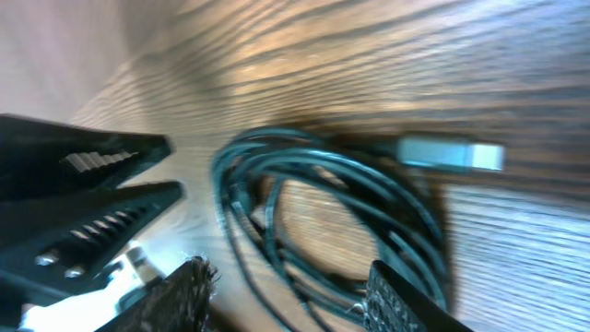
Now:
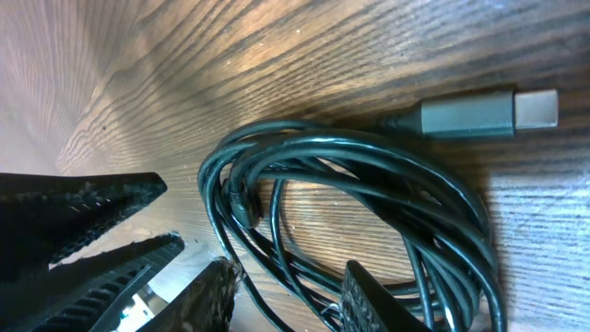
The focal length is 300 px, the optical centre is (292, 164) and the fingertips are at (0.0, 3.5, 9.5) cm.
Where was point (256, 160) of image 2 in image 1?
[264, 159]
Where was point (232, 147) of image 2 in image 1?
[245, 143]
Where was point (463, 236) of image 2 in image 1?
[423, 247]
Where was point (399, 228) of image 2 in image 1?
[373, 232]
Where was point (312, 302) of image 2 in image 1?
[294, 287]
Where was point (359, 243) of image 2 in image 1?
[342, 240]
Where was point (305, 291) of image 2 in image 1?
[289, 276]
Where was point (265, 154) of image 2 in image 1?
[272, 155]
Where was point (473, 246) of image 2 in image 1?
[429, 257]
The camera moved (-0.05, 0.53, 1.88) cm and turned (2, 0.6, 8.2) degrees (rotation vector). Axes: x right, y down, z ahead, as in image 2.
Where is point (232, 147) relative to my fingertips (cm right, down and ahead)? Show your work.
Match in image 1: (245, 143)
Lens distortion: small
With the camera's turn undone = (245, 143) rotated by (-2, -0.6, -8.2) degrees = (240, 161)
Parallax in y = 161 - 147 = 14 px
Pixels from centre = 161 - 164 = -3 px
Depth = (focal length * move down - pixels from centre * move ahead) / parallax = (300 * 0.53 - (-3) * 1.88) / 14 = (159 - (-5.64)) / 14 = 164.64 / 14 = 11.8 cm
Right of the camera = (x - centre x) * depth / focal length = (232 - 292) * 11.8 / 300 = -2.4 cm
Down from the camera = (y - centre y) * depth / focal length = (147 - 164) * 11.8 / 300 = -0.7 cm
Offset = (right, down, depth) - fingertips = (-2.4, -0.7, 11.8) - (0.0, 3.5, 9.5) = (-2.4, -4.2, 2.3) cm
Between the fingers? no
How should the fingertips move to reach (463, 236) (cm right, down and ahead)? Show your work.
Match in image 1: (423, 247)
Lens distortion: small
With the camera's turn undone = (423, 247) rotated by (-2, -0.6, -8.2) degrees = (432, 238)
Parallax in x = 432 - 463 = -31 px
Pixels from centre = 432 - 292 = 140 px
Depth = (focal length * move right - pixels from centre * move ahead) / parallax = (300 * (-0.05) - 140 * 1.88) / (-31) = (-15 - 263.2) / (-31) = -278.2 / (-31) = 9.0 cm
Right of the camera = (x - centre x) * depth / focal length = (463 - 292) * 9.0 / 300 = 5.1 cm
Down from the camera = (y - centre y) * depth / focal length = (236 - 164) * 9.0 / 300 = 2.2 cm
Offset = (right, down, depth) - fingertips = (5.1, 2.2, 9.0) - (0.0, 3.5, 9.5) = (5.1, -1.3, -0.5) cm
Between the fingers? no
